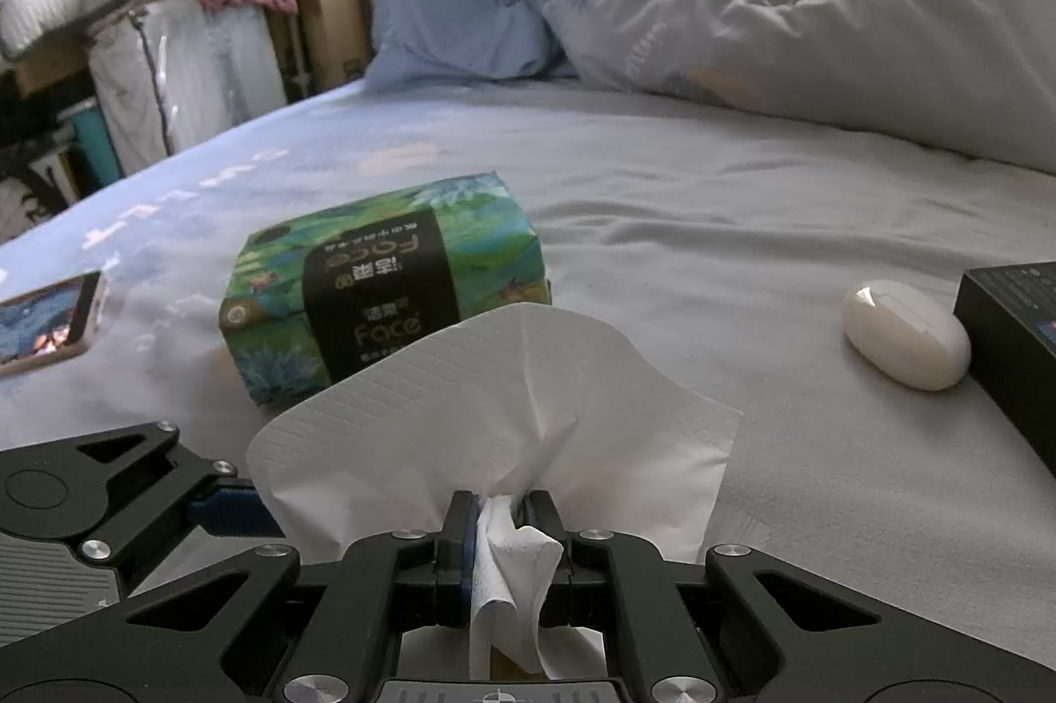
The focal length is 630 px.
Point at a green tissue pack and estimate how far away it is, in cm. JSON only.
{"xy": [330, 292], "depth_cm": 22.6}
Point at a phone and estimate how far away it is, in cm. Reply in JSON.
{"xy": [47, 325], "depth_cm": 34.0}
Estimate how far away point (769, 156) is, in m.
0.411
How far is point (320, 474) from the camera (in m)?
0.143
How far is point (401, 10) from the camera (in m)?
0.821
